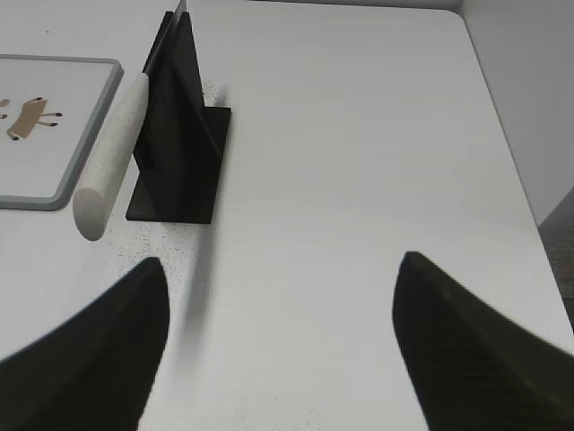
The picture puts point (335, 381) at a depth of 32.7 centimeters.
Of point (2, 250) and point (37, 400), the one in front from the camera's view is point (37, 400).
Relative to the camera, point (110, 87) sits at a depth of 51.3 centimeters.
Measured point to point, point (2, 250) and point (335, 381) are 30.3 centimeters apart.
Between point (206, 266) and point (90, 345), the one closer to the camera is point (90, 345).
Seen from the camera, point (45, 351) lies at a depth of 7.5 centimeters.
